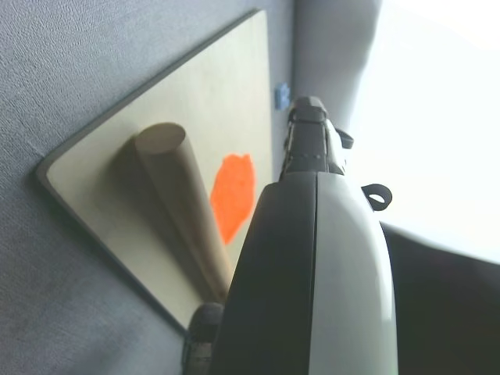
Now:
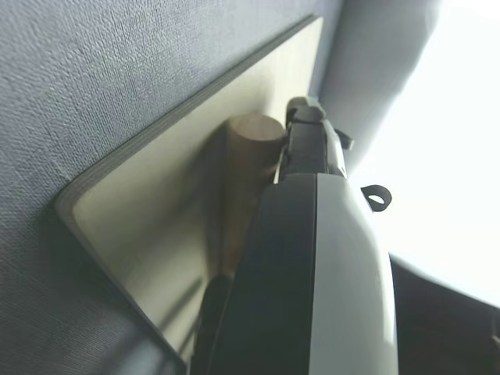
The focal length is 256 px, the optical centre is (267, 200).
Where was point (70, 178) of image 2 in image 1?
[44, 155]
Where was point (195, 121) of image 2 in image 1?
[141, 109]
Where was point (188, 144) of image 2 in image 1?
[139, 129]
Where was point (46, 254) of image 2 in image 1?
[36, 211]
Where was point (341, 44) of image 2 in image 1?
[296, 32]
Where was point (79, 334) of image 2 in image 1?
[76, 282]
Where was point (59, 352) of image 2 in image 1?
[61, 294]
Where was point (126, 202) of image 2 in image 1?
[92, 173]
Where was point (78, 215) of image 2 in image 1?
[52, 179]
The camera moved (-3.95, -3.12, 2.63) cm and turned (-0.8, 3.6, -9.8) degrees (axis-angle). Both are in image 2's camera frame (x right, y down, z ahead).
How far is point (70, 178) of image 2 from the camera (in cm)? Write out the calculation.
In image 1: (44, 155)
Lens distortion: small
Corrected for the turn = (44, 155) rotated by (0.8, -3.6, 9.8) degrees = (25, 107)
Shift in y = 107 - 178 = -71 px
Pixels from centre = 107 - 200 = -93 px
Depth = (focal length * move down - pixels from centre * move ahead) / shift = (256 * (-3.12) - (-93) * 2.63) / (-71) = (-798.72 - (-244.59)) / (-71) = -554.13 / (-71) = 7.8 cm
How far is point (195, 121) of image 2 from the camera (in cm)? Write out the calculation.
In image 1: (141, 109)
Lens distortion: small
Corrected for the turn = (141, 109) rotated by (0.8, -3.6, 9.8) degrees = (138, 80)
Shift in x = 138 - 195 = -57 px
Pixels from centre = 138 - 267 = -129 px
Depth = (focal length * move right - pixels from centre * move ahead) / shift = (256 * (-3.95) - (-129) * 2.63) / (-57) = (-1011.2 - (-339.27)) / (-57) = -671.93 / (-57) = 11.8 cm
